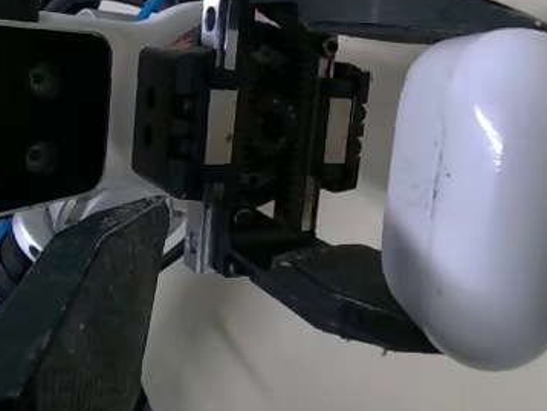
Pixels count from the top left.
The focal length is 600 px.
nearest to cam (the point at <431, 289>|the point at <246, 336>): the point at <431, 289>
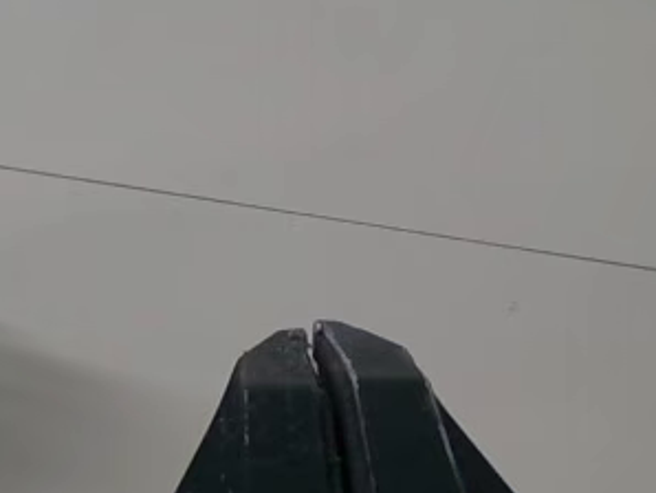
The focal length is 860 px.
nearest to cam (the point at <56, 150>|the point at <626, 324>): the point at <626, 324>
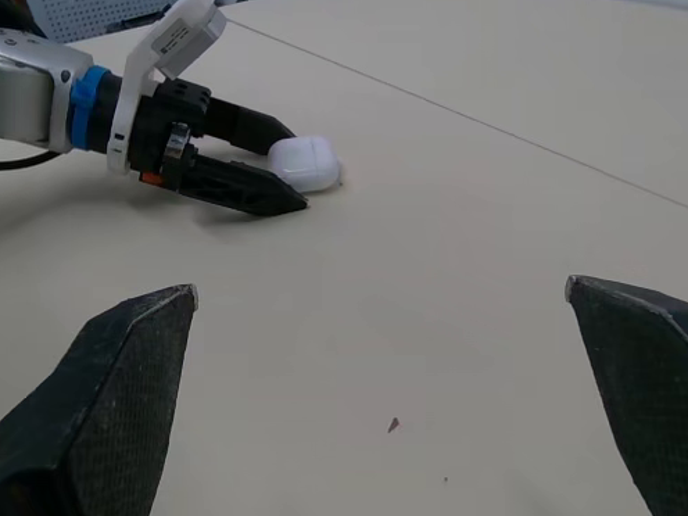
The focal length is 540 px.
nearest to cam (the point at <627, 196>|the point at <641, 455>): the point at <641, 455>
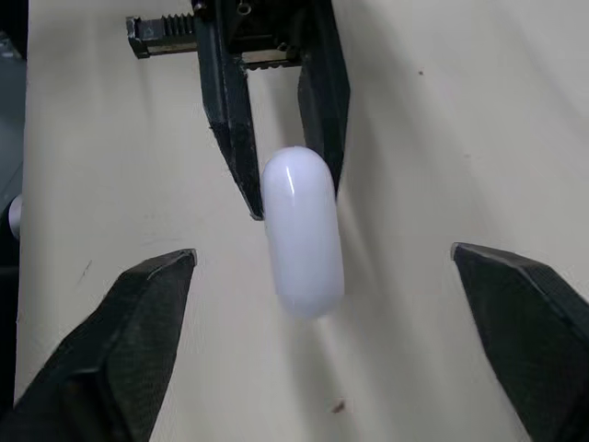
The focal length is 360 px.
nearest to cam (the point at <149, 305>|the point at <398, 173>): the point at <149, 305>
